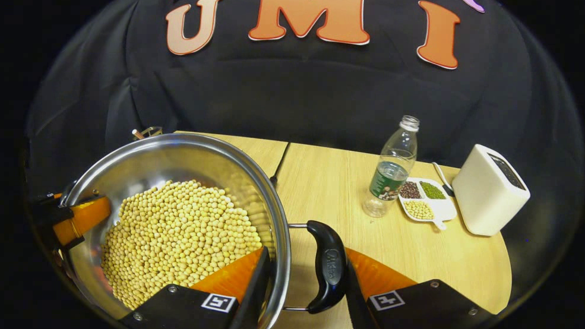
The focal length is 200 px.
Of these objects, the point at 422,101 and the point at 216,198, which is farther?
the point at 422,101

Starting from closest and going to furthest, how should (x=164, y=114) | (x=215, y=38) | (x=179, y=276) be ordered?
1. (x=179, y=276)
2. (x=215, y=38)
3. (x=164, y=114)

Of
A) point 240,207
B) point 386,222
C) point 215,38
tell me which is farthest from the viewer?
point 215,38

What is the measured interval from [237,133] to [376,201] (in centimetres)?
55.5

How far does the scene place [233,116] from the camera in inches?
25.25

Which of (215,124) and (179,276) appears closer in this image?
(179,276)

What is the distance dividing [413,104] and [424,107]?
0.045 meters

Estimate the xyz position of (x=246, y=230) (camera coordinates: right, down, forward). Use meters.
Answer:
(-0.048, 0.076, 0.180)

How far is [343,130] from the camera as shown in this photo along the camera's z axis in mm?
606

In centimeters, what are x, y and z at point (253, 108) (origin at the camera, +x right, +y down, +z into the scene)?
(-13.2, -21.6, 61.3)

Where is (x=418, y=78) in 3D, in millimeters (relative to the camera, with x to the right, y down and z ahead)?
(383, -305, 432)

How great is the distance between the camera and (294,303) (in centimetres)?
20.6

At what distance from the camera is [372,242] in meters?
0.299

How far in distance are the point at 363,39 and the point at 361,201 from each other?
0.503 m

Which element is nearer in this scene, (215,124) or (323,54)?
(323,54)

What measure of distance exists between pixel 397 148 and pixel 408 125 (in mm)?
46

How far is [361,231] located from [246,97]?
559mm

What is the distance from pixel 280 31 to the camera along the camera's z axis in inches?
16.82

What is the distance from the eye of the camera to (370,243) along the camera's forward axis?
0.300 meters

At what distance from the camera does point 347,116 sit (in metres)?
0.573

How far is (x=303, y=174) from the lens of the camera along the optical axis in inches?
18.33

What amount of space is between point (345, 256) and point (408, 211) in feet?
0.989

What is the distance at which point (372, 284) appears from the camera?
77 mm
